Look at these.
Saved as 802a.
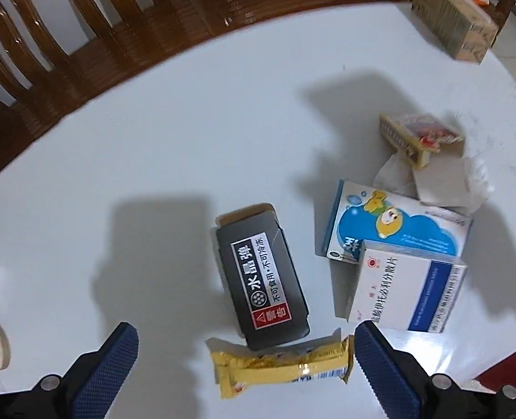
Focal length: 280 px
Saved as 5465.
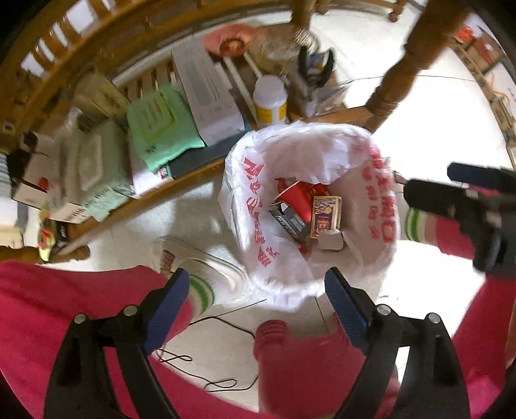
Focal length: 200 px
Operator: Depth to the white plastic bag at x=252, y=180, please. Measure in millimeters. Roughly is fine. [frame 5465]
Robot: The depth is 307 millimetres.
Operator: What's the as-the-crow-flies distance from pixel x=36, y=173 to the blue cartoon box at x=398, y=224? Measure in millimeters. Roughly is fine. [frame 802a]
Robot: Looks like 445 millimetres.
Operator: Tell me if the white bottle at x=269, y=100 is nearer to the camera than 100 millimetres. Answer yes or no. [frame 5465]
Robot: no
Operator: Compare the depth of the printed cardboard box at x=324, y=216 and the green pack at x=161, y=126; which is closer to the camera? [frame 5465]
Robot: The green pack, I think.
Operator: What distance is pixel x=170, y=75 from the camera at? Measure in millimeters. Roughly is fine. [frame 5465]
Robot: Roughly 335 millimetres.
